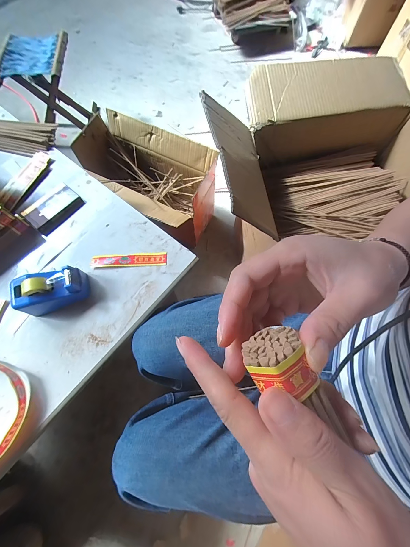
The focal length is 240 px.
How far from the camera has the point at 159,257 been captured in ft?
1.419

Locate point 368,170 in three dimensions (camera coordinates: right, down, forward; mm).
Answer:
(447, -280, 647)

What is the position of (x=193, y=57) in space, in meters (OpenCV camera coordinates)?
(-0.064, -1.210, 1.326)

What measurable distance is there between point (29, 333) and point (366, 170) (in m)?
0.869

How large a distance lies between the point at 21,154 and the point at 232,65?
128.8 cm

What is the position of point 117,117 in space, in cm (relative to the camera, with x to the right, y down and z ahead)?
(-28.1, -50.2, 76.1)

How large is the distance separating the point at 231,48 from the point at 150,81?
51.0cm

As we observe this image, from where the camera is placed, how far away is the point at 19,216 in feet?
1.454

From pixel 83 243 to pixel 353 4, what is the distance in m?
1.871

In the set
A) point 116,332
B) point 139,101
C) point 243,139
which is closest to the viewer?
point 116,332

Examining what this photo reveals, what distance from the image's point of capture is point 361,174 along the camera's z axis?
0.641m

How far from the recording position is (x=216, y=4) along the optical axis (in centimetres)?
136.3

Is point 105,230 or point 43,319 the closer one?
point 43,319

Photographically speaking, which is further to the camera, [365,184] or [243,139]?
[365,184]

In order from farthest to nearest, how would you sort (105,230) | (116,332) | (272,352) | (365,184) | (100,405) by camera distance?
(100,405), (365,184), (105,230), (116,332), (272,352)

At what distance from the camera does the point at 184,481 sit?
30.3 cm

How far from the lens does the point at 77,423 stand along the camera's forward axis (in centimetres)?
71.4

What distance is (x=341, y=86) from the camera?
1.907 ft

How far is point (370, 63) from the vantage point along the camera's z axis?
603mm

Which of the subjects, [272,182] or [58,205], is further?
[272,182]

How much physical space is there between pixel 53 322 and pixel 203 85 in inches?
55.87

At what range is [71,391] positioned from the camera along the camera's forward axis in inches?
14.03

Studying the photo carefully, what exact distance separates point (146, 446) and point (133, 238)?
33.2 cm
